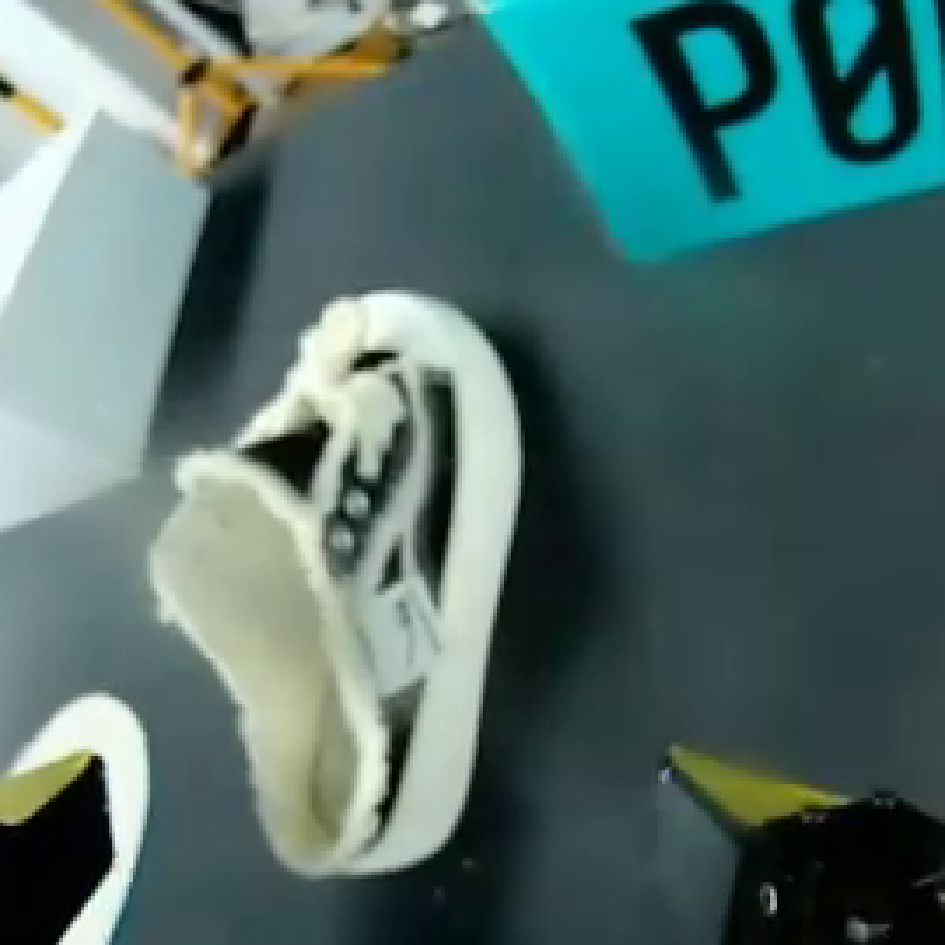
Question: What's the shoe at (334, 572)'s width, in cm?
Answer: 14.1 centimeters.

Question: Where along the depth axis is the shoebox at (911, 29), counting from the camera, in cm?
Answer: 17.8 centimeters.

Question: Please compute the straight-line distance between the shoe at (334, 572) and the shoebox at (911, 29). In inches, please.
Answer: 11.6 inches.

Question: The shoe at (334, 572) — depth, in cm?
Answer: 24.4 centimeters.

